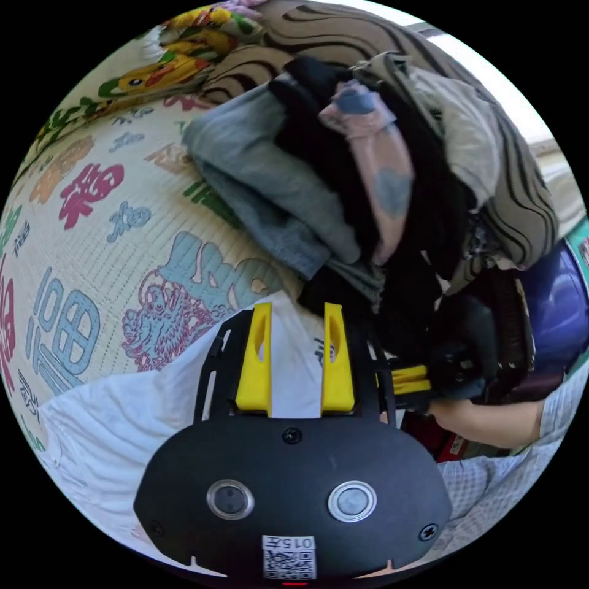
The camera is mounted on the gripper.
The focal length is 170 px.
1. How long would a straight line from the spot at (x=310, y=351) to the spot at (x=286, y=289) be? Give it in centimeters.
Straight line: 9.2 cm.
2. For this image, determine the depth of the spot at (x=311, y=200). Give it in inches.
I'd say 7.2 in.
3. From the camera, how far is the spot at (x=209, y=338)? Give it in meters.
Roughly 0.168 m.
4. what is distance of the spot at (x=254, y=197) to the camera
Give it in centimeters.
18.7 cm, roughly.
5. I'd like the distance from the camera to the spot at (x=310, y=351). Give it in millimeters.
231 mm or so.
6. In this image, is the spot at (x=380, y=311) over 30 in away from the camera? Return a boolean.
False
